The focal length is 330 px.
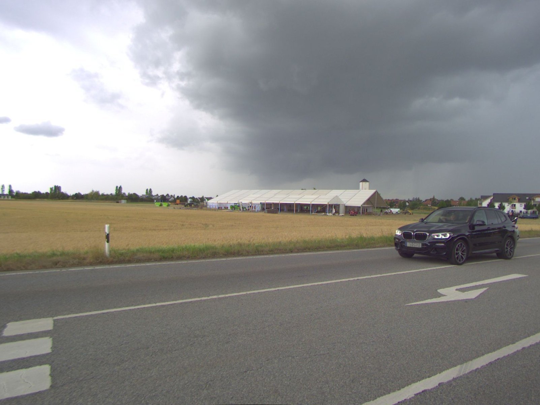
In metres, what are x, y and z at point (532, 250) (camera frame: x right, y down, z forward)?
(9.77, 1.72, 12.83)

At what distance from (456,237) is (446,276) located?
11.1 ft

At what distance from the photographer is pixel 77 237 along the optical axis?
14282mm

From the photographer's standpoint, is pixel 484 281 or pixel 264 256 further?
pixel 264 256

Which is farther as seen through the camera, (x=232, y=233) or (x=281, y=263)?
(x=232, y=233)

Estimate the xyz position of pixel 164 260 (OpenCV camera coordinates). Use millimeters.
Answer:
(-2893, 1508, 8960)

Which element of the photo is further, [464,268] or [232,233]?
[232,233]

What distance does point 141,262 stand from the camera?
8503mm

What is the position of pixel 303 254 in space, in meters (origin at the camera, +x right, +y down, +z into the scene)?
(1.07, 1.60, 10.67)

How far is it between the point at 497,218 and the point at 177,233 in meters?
13.6

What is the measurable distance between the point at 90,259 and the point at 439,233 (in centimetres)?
1023

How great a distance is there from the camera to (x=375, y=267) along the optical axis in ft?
27.8

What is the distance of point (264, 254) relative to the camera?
10283mm

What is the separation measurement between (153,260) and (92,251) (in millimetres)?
1619

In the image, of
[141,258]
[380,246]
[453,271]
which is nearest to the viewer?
[453,271]

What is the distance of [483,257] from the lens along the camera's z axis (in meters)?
10.7

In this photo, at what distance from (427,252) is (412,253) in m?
0.59

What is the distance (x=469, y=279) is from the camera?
7.25m

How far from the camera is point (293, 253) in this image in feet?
35.8

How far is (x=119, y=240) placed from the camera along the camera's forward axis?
45.2 ft

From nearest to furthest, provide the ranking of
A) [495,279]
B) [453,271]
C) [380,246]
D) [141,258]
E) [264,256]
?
[495,279] → [453,271] → [141,258] → [264,256] → [380,246]

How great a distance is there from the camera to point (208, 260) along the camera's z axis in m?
8.99

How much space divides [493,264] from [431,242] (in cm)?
181
